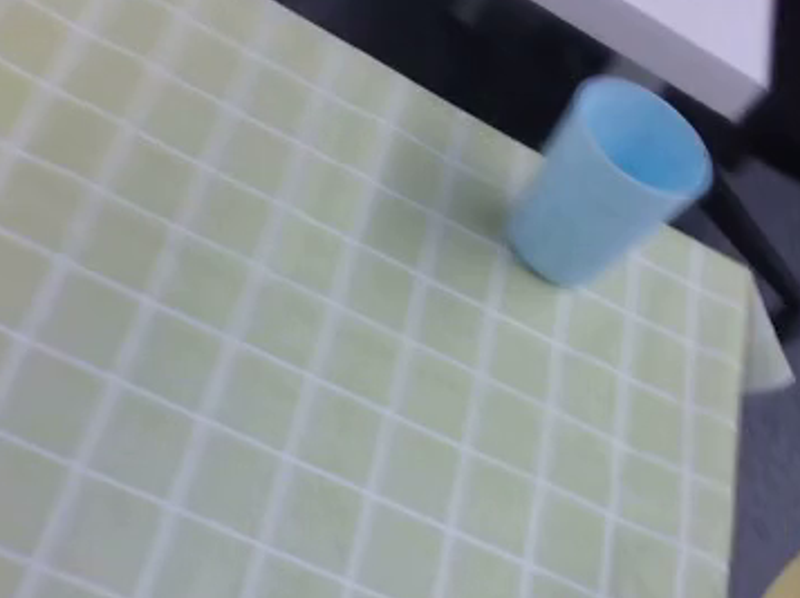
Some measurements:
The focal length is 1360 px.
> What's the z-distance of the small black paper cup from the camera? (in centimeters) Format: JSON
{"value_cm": null}
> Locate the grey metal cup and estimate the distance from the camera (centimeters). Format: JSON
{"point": null, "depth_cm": null}
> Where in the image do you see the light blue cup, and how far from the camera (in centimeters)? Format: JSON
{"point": [606, 180], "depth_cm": 71.7}
